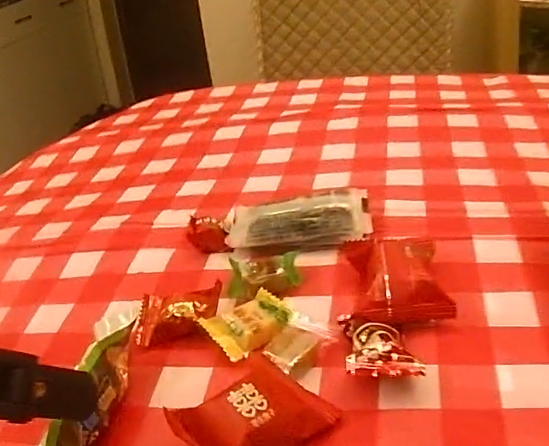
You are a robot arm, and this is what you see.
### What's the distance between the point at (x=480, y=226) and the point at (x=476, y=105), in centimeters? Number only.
23.2

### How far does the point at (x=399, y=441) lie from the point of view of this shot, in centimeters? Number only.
21.7

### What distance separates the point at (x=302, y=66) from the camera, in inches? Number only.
48.4

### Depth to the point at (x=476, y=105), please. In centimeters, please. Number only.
53.4

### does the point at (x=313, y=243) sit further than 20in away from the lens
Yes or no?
no

